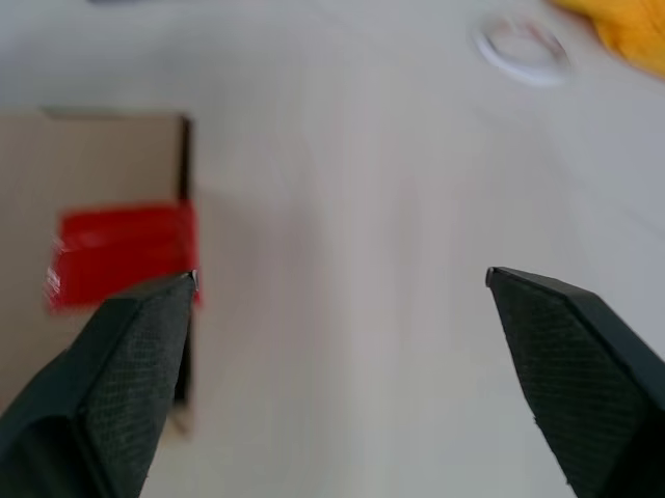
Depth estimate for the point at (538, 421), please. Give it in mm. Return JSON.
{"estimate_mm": 80}

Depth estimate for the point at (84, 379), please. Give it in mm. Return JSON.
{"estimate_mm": 58}

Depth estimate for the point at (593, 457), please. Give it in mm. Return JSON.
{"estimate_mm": 65}

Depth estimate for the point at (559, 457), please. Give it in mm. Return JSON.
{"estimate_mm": 73}

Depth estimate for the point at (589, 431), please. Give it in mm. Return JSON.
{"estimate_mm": 66}

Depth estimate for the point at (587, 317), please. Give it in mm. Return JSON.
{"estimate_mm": 68}

